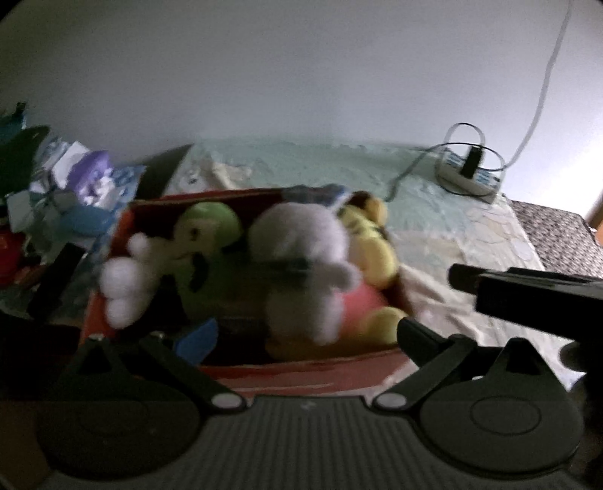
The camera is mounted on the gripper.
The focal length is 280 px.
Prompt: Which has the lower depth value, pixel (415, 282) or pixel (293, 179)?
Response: Pixel (415, 282).

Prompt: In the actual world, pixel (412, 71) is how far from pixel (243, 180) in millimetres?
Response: 434 millimetres.

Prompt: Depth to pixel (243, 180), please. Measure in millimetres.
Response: 510 millimetres.

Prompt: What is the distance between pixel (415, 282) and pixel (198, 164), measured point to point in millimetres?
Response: 476 millimetres.

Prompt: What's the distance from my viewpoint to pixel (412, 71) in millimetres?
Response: 492 millimetres.

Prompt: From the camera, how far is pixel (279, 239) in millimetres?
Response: 207 millimetres.

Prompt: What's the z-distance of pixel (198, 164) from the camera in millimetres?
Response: 537 millimetres.

